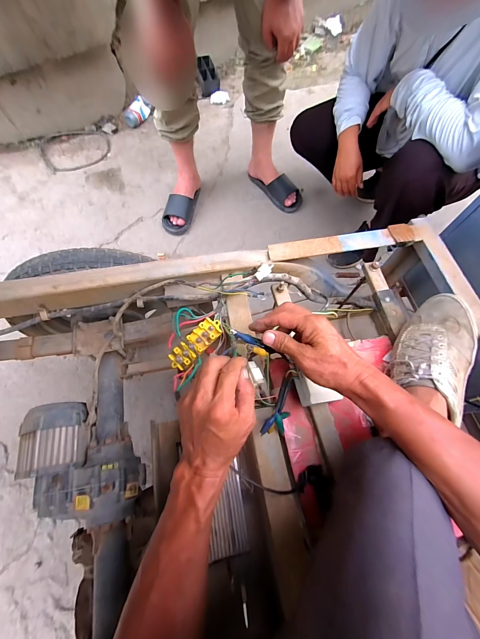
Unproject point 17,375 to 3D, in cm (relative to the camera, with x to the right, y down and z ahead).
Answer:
(-72.8, 18.3, 89.3)

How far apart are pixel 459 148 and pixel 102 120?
55.41 inches

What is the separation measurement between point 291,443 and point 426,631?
11.27 inches

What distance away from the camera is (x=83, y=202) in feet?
3.66

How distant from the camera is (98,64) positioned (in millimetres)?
1087

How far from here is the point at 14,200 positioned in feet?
3.69

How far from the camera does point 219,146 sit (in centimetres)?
123.7

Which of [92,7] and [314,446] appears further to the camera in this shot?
[92,7]

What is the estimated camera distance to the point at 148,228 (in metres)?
1.08

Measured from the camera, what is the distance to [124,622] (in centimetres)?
27.8

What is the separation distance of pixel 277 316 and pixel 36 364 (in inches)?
35.77

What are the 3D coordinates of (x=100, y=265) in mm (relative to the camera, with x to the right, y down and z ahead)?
(-276, -107, 537)

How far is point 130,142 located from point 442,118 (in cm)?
120.7

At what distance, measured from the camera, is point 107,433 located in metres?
0.58

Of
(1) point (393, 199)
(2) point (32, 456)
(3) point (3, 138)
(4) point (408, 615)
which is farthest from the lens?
(3) point (3, 138)

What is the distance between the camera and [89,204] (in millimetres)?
1118

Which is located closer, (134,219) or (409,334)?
(409,334)

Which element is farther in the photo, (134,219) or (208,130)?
(208,130)

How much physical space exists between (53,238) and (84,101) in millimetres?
632

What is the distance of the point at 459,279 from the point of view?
50.8cm

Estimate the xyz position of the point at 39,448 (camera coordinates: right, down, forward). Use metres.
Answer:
(-0.400, 0.258, 0.544)

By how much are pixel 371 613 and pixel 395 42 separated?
1022 mm

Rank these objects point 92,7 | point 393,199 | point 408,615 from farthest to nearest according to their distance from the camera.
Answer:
point 92,7 > point 393,199 > point 408,615
